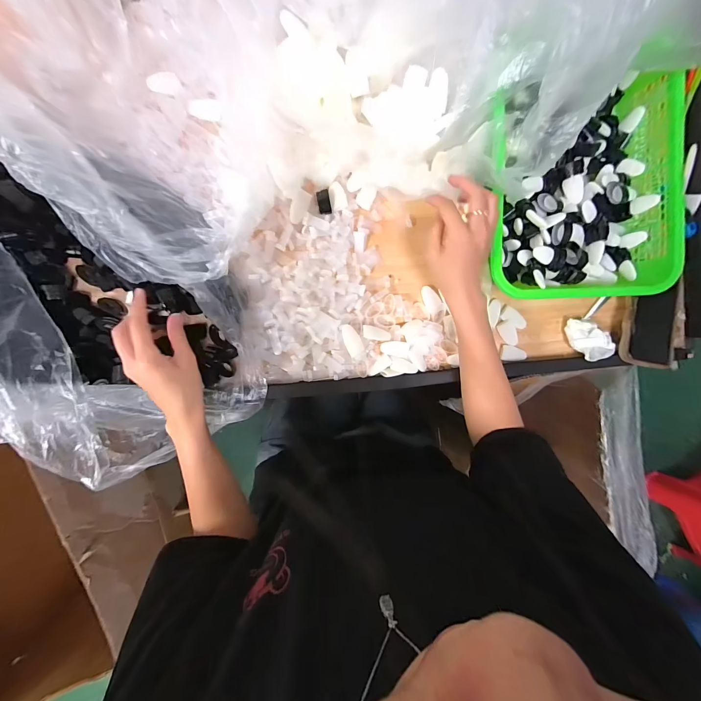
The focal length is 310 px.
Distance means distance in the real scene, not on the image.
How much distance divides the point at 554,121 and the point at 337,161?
27.1 cm

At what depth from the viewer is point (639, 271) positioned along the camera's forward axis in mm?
469

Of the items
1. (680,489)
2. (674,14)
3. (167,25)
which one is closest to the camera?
(674,14)

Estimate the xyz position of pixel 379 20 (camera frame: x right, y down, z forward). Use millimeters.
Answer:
(34, -388, 368)

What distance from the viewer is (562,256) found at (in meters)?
0.45

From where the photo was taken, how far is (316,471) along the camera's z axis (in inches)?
20.21

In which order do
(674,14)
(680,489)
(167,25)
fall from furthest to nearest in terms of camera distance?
(680,489) > (167,25) > (674,14)

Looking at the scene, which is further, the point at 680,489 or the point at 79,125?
the point at 680,489

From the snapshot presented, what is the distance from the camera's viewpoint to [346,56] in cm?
39.2

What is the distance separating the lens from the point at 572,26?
318mm

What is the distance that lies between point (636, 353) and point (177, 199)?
0.76 meters

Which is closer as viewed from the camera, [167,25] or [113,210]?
[113,210]

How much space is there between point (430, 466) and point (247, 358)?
12.66 inches

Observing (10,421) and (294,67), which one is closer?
(10,421)

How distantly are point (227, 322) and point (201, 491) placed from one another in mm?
219

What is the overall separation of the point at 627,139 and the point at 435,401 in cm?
56.1

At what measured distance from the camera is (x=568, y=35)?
0.32 metres

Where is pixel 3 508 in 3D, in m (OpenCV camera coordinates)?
(-0.842, 0.383, 0.760)

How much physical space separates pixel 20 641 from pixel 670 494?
2.00 meters

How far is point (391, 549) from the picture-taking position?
0.45 metres

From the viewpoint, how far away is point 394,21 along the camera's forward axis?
369 millimetres

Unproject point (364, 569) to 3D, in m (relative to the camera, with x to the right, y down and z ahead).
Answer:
(0.020, 0.310, 0.443)

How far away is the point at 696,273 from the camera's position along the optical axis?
5.178ft
